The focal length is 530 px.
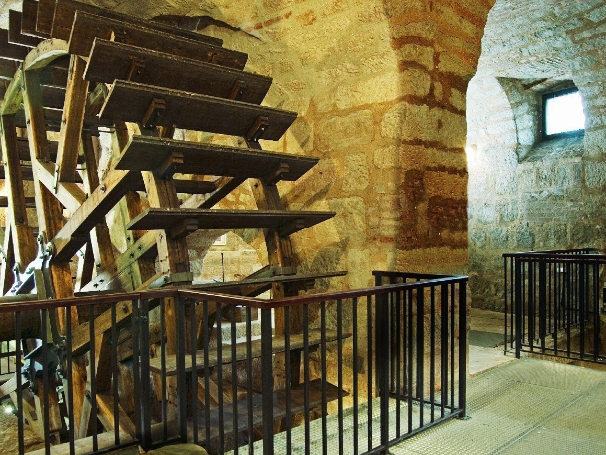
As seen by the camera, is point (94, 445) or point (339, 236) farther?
point (339, 236)

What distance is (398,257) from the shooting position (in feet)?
11.8

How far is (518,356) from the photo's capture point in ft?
14.9

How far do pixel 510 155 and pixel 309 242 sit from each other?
174 inches

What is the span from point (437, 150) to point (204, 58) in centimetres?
187

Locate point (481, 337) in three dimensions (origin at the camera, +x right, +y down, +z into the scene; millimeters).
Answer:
(1909, 1171, 5593)

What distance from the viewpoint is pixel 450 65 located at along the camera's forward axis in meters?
3.90

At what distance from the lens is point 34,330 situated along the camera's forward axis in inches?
138

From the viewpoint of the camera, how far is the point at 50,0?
3.53 meters

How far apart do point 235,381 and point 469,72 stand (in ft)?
10.2

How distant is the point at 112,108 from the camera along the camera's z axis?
10.5ft

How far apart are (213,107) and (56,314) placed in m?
1.78

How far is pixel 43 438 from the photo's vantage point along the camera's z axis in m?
4.88

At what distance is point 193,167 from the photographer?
3.41 meters

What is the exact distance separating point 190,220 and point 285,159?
843mm

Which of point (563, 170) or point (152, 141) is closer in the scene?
point (152, 141)

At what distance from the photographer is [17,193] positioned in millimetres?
4452

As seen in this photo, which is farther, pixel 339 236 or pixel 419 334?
pixel 339 236

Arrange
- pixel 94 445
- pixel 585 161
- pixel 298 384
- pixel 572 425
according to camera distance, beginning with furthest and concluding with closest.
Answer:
pixel 585 161, pixel 298 384, pixel 572 425, pixel 94 445

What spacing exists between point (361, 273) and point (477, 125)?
500cm

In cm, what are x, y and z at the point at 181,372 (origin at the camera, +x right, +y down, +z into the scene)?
(-58, 68, 252)

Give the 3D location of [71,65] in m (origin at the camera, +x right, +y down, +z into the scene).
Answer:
(-1.61, -1.13, 3.74)

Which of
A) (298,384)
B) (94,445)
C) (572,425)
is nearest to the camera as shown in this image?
(94,445)
